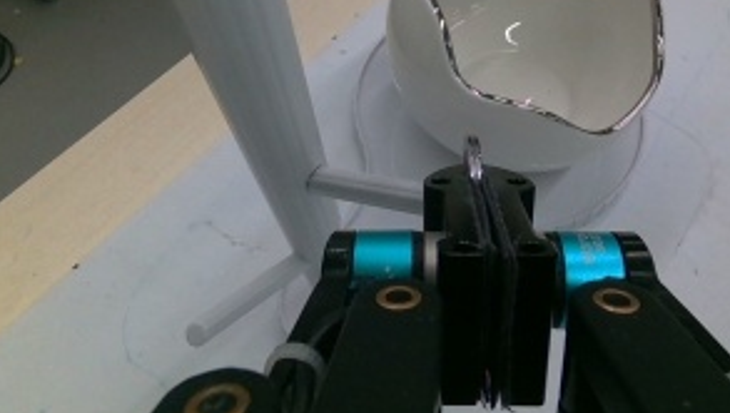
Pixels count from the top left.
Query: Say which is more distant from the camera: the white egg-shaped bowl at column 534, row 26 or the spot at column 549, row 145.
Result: Farther: the white egg-shaped bowl at column 534, row 26
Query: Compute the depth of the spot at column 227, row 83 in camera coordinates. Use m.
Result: The camera is 0.107 metres from the spot at column 227, row 83.
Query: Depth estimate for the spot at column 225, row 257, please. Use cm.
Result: That's 28.5 centimetres.
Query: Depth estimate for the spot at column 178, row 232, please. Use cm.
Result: It's 29.3 centimetres away.
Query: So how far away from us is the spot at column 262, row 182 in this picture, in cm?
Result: About 14.3 centimetres.
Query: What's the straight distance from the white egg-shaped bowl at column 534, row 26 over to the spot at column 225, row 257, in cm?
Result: Best guess: 20.4 centimetres.
